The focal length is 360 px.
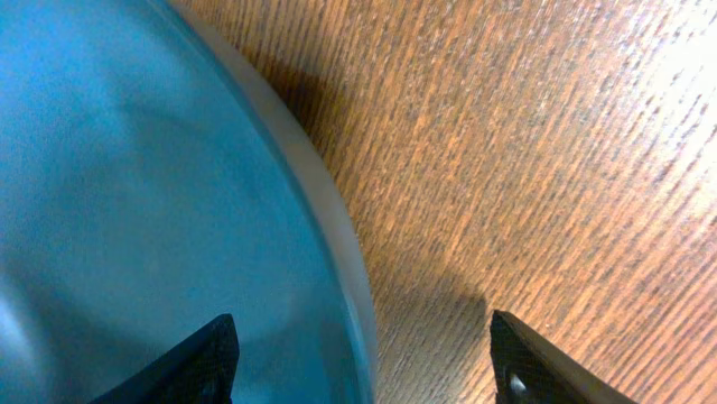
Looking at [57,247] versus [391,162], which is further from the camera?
[57,247]

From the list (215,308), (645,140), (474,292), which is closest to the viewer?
(645,140)

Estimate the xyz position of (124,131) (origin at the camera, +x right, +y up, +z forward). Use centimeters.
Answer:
(-7.3, 2.2, 11.5)

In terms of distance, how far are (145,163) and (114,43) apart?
0.117ft

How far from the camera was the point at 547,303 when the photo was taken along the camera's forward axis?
9.9cm

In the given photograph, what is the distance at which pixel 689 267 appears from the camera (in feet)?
0.282

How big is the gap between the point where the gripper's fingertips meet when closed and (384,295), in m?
0.021

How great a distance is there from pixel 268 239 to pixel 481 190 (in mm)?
62

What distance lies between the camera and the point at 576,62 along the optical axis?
0.082m

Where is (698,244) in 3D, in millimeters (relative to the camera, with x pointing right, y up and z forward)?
(80, -10, 84)

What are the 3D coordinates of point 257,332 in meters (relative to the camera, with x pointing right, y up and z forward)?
(-0.033, -0.044, 0.121)

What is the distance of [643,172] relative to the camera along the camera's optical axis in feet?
0.275

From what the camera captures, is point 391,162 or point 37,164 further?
point 37,164

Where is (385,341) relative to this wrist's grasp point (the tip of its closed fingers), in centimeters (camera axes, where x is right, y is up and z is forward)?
(1.0, -1.1, 2.3)

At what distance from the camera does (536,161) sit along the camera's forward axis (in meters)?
0.090

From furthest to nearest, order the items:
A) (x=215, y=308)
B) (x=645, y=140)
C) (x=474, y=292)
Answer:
(x=215, y=308), (x=474, y=292), (x=645, y=140)

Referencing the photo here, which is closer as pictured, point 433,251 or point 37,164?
point 433,251

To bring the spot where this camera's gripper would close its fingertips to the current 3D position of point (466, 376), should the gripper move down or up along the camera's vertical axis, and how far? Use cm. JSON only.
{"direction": "down", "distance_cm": 2.0}

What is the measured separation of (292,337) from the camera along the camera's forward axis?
0.382 feet

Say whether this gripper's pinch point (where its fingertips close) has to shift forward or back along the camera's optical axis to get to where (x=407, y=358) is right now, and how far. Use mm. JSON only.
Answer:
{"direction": "forward", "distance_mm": 22}

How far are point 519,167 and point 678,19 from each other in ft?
0.139

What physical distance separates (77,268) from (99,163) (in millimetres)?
48

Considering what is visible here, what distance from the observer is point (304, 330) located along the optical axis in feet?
0.375

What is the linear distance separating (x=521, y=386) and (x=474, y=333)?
40 mm

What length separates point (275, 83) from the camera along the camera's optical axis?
0.107m

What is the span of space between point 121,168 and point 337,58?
81 millimetres

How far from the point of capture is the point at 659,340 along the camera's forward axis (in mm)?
92
